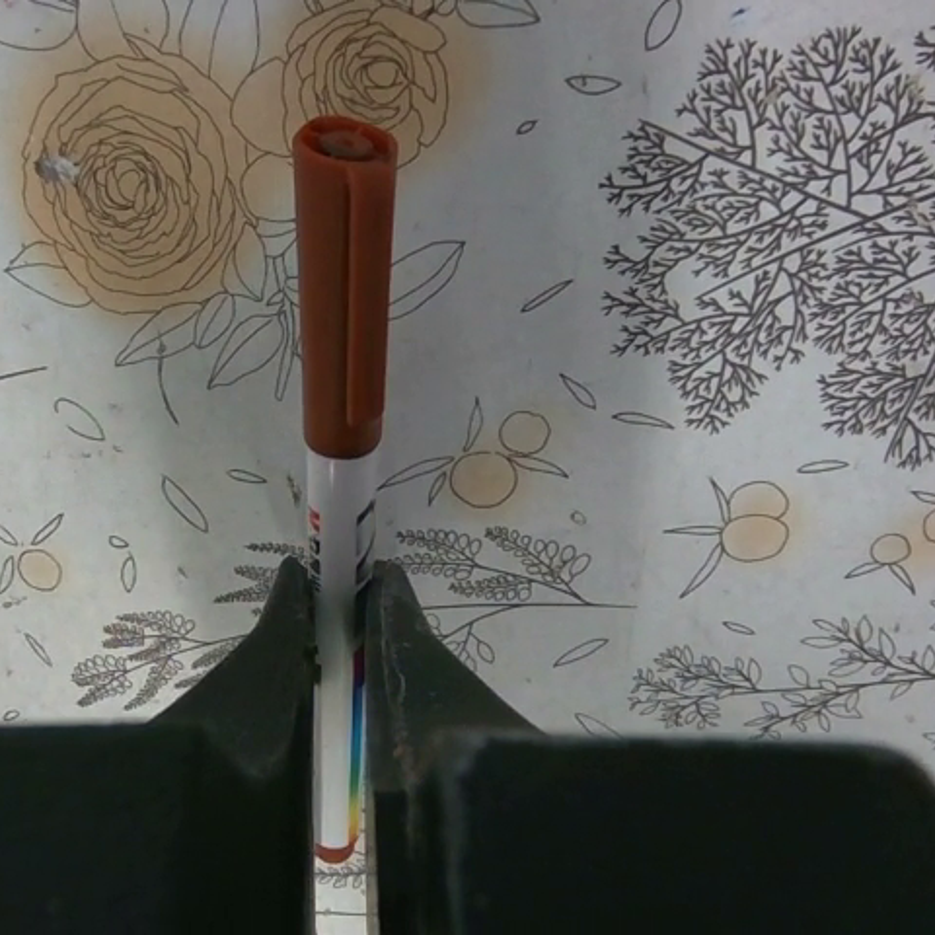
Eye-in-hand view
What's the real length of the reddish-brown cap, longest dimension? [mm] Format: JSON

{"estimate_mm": 42}

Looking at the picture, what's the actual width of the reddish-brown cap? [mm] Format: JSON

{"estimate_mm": 11}

